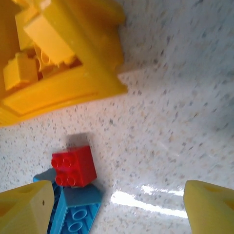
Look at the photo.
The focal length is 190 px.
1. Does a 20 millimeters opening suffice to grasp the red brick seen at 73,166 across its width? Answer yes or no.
No.
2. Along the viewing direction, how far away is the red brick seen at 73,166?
16.3 centimeters.
